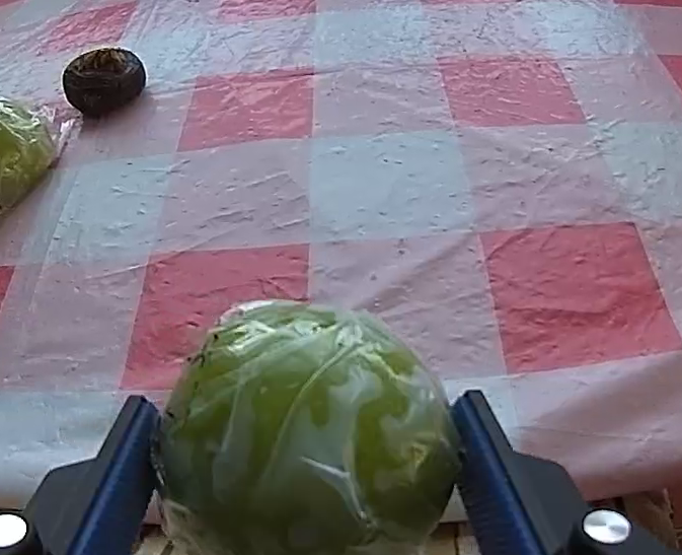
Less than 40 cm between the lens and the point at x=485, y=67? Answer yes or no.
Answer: Yes
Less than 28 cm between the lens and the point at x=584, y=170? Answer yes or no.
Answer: Yes
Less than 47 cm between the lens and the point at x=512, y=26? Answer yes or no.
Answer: Yes
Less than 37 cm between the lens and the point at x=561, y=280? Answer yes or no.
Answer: Yes
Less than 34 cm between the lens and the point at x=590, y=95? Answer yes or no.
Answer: Yes
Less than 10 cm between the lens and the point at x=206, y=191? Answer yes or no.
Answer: No
